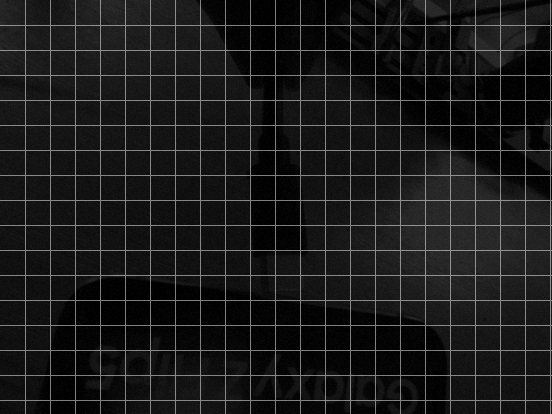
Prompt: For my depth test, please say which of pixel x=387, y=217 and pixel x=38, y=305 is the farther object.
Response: pixel x=387, y=217

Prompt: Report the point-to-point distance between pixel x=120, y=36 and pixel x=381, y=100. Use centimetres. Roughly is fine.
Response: 23 centimeters

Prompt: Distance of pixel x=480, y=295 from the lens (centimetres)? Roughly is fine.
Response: 36 centimeters

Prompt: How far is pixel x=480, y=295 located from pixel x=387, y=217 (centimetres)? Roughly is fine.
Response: 12 centimeters

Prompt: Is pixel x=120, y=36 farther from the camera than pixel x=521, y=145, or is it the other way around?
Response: pixel x=521, y=145

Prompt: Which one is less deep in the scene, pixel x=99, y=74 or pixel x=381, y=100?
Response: pixel x=99, y=74

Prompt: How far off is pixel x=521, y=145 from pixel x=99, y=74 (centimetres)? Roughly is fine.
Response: 39 centimeters

